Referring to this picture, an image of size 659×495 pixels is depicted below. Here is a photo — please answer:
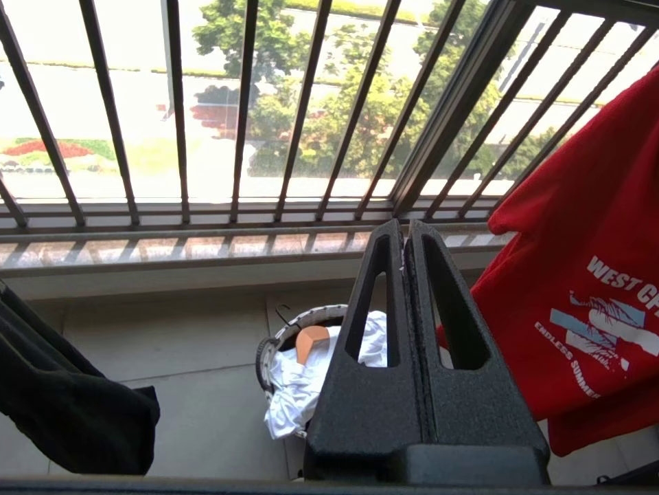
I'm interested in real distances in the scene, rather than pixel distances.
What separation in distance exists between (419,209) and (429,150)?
0.277m

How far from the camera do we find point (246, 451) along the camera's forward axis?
1271mm

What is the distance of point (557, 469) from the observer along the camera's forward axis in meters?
1.398

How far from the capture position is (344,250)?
136.2 cm

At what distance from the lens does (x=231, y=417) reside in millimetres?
1308

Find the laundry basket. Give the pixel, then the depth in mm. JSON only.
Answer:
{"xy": [298, 323], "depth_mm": 1199}

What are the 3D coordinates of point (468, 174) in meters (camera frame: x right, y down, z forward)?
(0.437, -0.231, 1.385)

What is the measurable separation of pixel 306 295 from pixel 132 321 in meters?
0.544

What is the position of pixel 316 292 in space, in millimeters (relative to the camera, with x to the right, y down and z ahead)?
(-44, 156, 1566)

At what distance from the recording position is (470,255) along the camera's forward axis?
5.073ft

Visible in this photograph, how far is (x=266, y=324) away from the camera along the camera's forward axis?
1.469 m

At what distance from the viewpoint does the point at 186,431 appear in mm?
1272

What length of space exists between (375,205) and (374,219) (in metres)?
0.053

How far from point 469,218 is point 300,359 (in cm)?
79.2

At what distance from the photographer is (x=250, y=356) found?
1.405 meters
